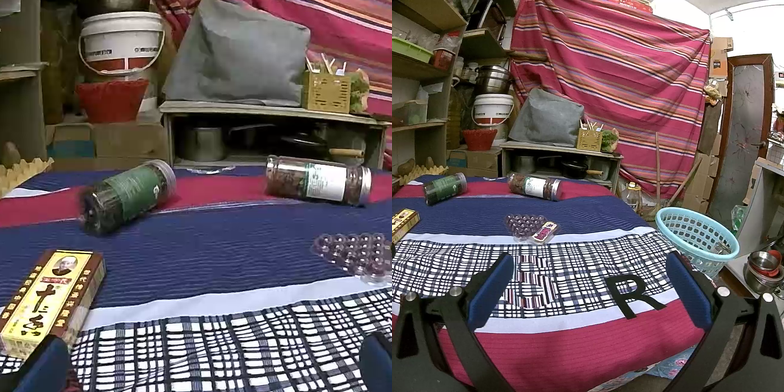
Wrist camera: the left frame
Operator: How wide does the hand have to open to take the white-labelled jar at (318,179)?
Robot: The real width of the white-labelled jar at (318,179) is roughly 5.3 cm.
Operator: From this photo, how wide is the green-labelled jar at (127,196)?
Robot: The width across the green-labelled jar at (127,196) works out to 5.7 cm.
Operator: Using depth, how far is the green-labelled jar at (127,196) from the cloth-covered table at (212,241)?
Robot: From the green-labelled jar at (127,196) to the cloth-covered table at (212,241) it is 11.1 cm.
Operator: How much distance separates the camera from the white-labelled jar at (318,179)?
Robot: The depth at the white-labelled jar at (318,179) is 46.6 cm.
